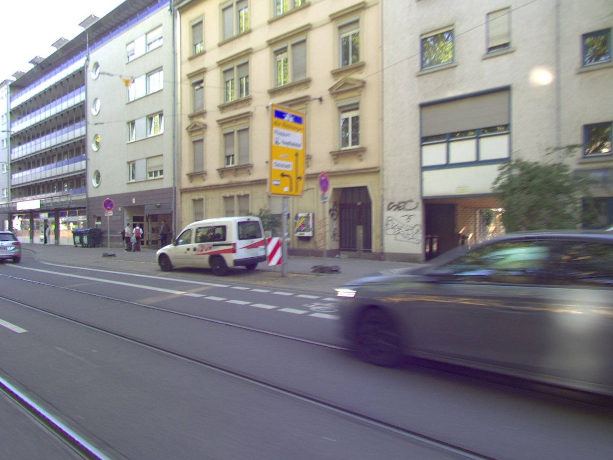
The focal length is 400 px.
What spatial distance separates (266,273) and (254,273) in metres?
0.37

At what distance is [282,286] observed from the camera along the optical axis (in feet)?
32.8

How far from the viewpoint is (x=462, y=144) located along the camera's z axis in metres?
14.4

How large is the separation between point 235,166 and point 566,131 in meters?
14.1

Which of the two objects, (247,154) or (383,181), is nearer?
(383,181)

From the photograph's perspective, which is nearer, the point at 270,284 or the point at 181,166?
the point at 270,284

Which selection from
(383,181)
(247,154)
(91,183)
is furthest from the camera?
(91,183)

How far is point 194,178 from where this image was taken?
915 inches

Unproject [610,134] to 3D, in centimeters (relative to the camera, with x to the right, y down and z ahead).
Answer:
(978, -301, 1393)

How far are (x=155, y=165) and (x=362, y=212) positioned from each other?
48.9 ft

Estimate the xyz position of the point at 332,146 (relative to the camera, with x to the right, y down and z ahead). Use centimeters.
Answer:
(108, -349, 1756)

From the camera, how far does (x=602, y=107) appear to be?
12.2m

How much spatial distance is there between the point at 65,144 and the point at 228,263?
3178 cm

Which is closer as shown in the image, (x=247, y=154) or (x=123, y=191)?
(x=247, y=154)

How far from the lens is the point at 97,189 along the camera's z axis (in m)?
30.2

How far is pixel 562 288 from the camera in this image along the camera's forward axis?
348 centimetres

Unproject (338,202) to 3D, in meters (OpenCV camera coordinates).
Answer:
(1.40, -1.19, 18.36)

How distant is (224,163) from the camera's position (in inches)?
860

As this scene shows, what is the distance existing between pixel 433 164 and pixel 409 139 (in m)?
1.32

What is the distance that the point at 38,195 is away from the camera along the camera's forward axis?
37561 mm

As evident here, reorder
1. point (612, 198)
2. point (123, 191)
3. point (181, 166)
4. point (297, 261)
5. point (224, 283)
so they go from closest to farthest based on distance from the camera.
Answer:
point (224, 283)
point (612, 198)
point (297, 261)
point (181, 166)
point (123, 191)

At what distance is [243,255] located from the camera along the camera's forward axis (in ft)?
40.1

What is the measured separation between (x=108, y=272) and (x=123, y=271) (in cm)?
51
